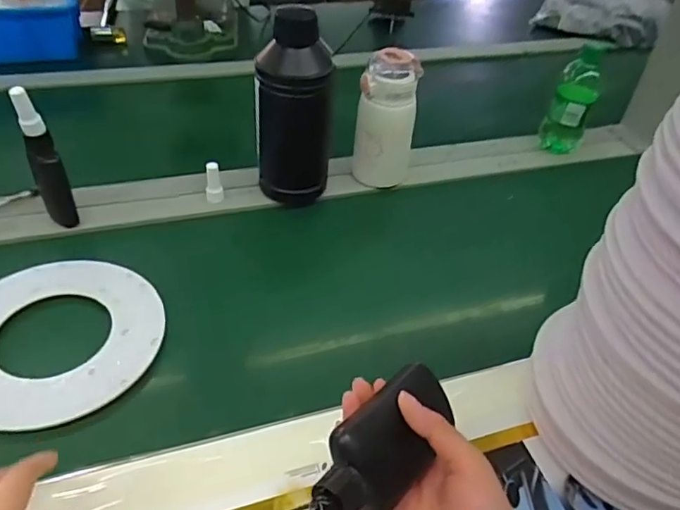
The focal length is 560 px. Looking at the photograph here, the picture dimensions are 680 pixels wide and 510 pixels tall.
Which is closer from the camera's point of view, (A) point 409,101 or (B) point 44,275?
(B) point 44,275

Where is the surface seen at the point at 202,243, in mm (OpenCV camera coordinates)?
(-157, -13, 641)

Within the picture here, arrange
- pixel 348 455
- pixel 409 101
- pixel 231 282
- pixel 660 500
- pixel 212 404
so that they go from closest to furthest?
pixel 348 455, pixel 660 500, pixel 212 404, pixel 231 282, pixel 409 101

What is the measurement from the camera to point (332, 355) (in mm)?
559

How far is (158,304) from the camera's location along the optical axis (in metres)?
0.553

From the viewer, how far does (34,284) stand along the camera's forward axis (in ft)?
1.794

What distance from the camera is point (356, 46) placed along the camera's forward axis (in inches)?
49.87

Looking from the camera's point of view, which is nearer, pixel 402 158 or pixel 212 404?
pixel 212 404

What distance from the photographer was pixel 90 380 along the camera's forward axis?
0.484 meters

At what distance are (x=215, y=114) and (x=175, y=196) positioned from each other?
50.5 cm

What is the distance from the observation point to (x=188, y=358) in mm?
536

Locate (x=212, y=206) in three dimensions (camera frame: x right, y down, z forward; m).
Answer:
(-0.156, -0.059, 0.688)

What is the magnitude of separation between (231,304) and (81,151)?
0.686 m

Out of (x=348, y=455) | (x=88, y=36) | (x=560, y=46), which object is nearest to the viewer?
(x=348, y=455)

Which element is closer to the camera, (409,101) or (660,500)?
(660,500)

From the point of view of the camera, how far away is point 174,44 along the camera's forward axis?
3.165ft

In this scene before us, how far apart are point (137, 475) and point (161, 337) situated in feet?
0.427

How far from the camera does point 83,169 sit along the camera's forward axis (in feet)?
3.619

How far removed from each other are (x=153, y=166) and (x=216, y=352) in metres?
0.744

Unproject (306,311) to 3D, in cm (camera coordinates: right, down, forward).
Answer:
(-3.6, 6.0, 59.4)

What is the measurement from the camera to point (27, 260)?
624 mm

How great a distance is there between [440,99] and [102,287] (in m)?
1.512

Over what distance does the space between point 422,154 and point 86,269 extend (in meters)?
0.501
